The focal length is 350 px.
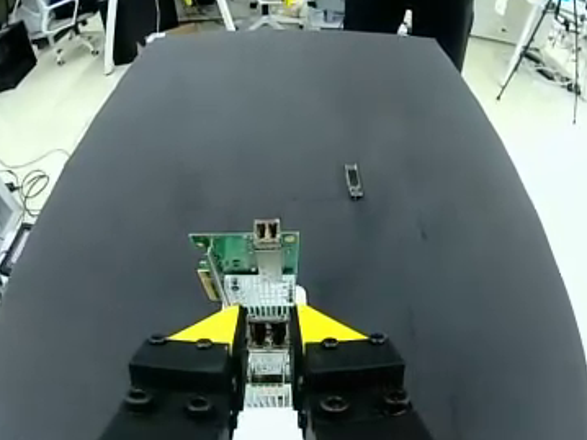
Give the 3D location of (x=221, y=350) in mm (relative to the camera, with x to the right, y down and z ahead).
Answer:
(-18, 34, 82)

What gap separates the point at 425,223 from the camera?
380 millimetres

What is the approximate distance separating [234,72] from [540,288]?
22.99 inches

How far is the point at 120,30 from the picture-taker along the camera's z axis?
1.88 m

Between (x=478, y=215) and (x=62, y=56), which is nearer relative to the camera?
(x=478, y=215)

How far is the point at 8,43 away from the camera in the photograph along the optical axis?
1.92m

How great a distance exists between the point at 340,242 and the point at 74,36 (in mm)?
3568

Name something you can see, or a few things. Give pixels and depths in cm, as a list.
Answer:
- boards (252, 262): 21.4 cm
- module (352, 179): 42.0 cm

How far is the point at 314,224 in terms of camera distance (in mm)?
382

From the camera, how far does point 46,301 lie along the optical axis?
31.2 cm

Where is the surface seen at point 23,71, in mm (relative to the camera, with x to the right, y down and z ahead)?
(-2393, -1252, 2154)

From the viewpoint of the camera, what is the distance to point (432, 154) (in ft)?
1.47

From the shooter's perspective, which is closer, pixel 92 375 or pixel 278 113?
pixel 92 375

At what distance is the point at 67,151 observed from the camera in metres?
1.58

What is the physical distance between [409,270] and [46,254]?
0.42 m

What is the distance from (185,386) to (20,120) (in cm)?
264.2

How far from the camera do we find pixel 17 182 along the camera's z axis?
1.45 m

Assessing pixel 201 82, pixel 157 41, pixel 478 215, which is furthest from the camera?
pixel 157 41
